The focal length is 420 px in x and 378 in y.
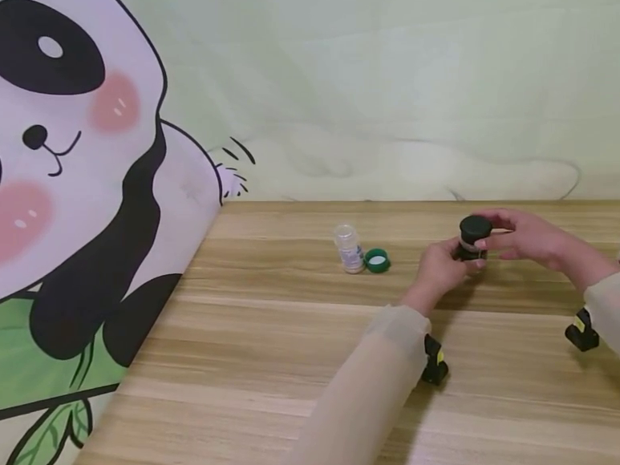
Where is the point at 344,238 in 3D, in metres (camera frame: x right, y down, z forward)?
(0.051, 0.009, 0.596)

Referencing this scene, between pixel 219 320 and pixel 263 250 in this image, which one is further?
pixel 263 250

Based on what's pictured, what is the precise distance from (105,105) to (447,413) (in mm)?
598

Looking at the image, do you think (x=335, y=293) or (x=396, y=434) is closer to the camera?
(x=396, y=434)

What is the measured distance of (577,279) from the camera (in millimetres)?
435

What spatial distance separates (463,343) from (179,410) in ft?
1.242

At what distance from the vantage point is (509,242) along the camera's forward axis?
1.598 feet

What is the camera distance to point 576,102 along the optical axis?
0.508 metres

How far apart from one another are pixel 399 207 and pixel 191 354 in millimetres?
430

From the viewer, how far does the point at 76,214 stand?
1.707ft

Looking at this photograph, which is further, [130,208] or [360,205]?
[360,205]

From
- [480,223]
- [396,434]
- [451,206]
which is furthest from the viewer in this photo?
[451,206]

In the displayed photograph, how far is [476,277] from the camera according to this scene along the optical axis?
0.600 m

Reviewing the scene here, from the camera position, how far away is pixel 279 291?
2.158ft

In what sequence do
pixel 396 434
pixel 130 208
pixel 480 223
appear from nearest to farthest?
1. pixel 396 434
2. pixel 480 223
3. pixel 130 208

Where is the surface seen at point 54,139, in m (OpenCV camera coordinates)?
(-0.293, -0.120, 0.506)

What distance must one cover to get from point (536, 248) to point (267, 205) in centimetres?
51.1

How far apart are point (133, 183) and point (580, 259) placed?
23.07 inches

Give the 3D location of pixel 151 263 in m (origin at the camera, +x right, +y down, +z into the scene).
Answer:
(-0.237, 0.052, 0.658)

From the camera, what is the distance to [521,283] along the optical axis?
0.574m

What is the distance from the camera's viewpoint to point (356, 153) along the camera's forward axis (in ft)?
2.202

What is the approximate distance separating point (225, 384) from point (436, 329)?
0.293 metres

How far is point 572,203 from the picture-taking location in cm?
64.3
